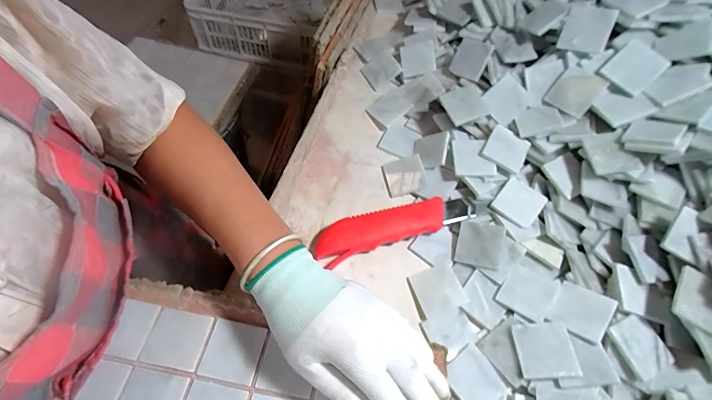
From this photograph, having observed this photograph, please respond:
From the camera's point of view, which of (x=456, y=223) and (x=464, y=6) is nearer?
(x=456, y=223)

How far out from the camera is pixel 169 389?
0.30 metres

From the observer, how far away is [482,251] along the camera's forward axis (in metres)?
0.39

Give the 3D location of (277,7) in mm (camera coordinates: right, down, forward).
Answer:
(-261, -641, 1187)

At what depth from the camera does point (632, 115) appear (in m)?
0.40

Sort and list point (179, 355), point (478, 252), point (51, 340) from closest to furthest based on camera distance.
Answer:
point (51, 340) → point (179, 355) → point (478, 252)

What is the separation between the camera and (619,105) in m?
0.41

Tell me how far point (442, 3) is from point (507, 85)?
19.3 centimetres

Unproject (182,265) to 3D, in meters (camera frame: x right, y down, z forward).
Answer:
(-0.196, 0.074, 0.403)

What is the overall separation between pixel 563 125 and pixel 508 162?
0.08m

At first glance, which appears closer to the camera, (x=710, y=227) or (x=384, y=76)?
(x=710, y=227)

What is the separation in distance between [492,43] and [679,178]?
10.29 inches

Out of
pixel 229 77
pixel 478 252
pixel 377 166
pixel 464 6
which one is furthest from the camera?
pixel 229 77

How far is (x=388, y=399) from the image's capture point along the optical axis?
25.4 centimetres

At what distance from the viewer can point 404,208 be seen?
0.40 meters

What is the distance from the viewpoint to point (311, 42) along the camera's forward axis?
1.03 metres

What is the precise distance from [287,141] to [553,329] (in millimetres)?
714

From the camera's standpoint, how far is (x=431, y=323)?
0.36 m

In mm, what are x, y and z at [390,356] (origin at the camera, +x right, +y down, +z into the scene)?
(26, 116, 264)

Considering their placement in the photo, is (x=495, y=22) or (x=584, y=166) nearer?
(x=584, y=166)

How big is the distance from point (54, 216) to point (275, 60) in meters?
1.02

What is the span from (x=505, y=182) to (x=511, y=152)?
0.116ft

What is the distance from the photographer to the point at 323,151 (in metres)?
0.46
